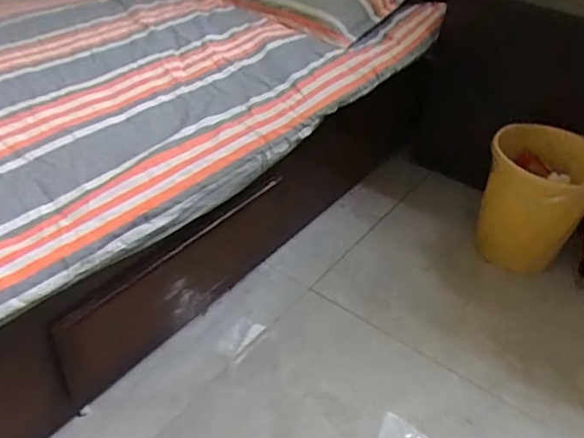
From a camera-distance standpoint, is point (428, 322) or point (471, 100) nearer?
point (428, 322)

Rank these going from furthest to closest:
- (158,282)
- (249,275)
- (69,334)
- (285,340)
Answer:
(249,275)
(285,340)
(158,282)
(69,334)

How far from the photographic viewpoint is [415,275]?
4.020 feet

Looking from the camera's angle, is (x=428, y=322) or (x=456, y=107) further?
(x=456, y=107)

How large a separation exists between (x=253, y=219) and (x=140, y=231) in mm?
323

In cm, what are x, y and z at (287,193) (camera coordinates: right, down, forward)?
(-1.0, -5.1, 113.1)

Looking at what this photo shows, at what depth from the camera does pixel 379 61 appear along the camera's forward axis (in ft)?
3.974

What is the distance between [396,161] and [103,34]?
2.711ft

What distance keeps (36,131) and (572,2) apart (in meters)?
1.223

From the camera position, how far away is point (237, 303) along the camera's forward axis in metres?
1.119

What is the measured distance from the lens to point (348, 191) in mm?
1452

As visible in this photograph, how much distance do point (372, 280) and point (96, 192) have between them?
64.7cm

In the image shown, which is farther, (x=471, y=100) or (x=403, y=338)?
(x=471, y=100)

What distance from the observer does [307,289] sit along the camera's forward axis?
1.178m

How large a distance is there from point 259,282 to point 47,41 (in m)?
0.640

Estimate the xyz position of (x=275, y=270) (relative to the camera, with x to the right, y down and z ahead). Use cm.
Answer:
(-3.7, 11.5, 123.8)

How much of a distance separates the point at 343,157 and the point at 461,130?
394 mm

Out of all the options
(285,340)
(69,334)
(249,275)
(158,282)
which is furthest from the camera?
(249,275)

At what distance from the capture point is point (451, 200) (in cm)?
154.6

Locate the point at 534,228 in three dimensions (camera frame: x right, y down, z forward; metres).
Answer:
(0.510, 0.020, 1.176)

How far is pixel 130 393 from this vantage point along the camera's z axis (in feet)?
3.214

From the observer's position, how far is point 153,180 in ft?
2.654

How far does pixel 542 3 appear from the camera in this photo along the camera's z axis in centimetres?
136.2
